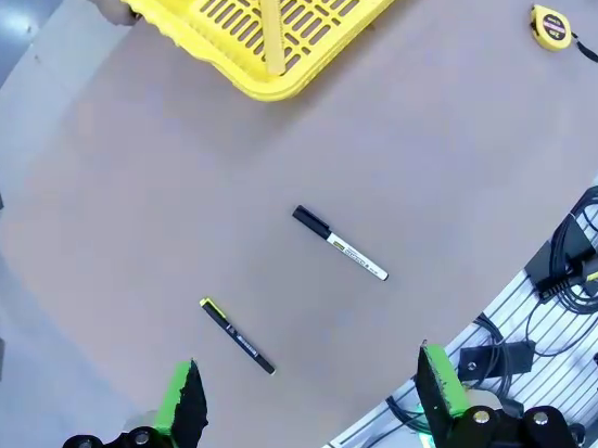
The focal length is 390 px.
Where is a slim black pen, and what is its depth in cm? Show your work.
Pixel: (239, 336)
Edge pixels: (202, 299), (274, 371)
Apparent span = √((274 − 202)² + (371 − 299)²) = 102 px
Real span ≈ 13.4 cm
Distance from the camera = focal length × real span / apparent span = 390 × 13.4 / 102 = 51.2 cm
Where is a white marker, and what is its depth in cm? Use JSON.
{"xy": [340, 244], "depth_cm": 47.0}
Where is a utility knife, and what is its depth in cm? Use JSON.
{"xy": [270, 34], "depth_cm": 41.7}
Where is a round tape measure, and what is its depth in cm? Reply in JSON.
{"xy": [552, 27], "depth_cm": 37.7}
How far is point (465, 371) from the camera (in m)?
0.630
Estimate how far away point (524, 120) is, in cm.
42.6
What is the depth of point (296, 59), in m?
0.433
